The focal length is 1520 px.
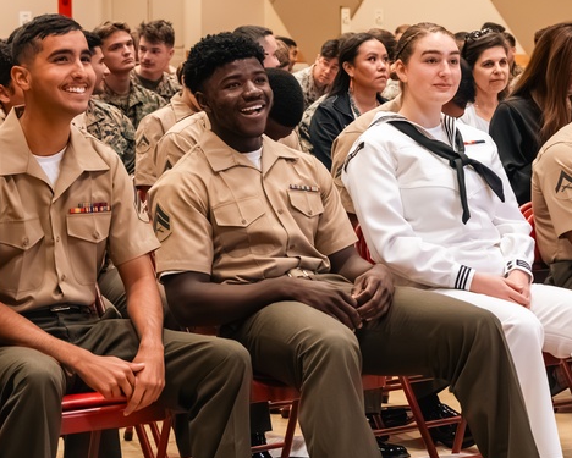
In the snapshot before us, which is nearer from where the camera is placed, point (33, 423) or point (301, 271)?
point (33, 423)

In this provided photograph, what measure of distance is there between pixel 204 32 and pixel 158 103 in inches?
280

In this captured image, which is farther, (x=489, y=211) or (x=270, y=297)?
(x=489, y=211)

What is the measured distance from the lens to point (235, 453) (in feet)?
12.6

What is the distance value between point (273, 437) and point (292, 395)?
1478 millimetres

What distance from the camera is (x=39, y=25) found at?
13.3 feet

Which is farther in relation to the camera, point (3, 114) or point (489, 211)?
point (3, 114)

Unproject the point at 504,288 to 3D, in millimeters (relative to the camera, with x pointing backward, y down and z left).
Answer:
(-4630, 180, -654)

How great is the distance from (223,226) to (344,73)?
2797 mm

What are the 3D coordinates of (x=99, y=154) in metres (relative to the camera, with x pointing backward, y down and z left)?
(-4.12, -0.20, 0.51)

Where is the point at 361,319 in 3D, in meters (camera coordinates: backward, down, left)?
(-4.19, 0.25, -0.21)

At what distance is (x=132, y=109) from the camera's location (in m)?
8.22

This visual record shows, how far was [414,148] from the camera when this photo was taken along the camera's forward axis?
4.73 m

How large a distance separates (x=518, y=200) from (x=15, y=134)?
9.15 ft

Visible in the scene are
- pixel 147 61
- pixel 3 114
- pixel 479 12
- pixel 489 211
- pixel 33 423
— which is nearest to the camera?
pixel 33 423

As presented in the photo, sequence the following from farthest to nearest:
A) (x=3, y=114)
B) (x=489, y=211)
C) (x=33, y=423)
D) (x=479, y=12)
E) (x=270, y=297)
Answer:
1. (x=479, y=12)
2. (x=3, y=114)
3. (x=489, y=211)
4. (x=270, y=297)
5. (x=33, y=423)

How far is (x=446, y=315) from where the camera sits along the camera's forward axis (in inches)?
165

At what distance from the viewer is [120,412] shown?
150 inches

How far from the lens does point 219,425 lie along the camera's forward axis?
151 inches

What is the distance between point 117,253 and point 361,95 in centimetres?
299

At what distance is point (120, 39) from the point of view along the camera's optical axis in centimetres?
783

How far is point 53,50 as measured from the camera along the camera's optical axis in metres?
3.97

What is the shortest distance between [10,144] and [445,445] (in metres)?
2.25
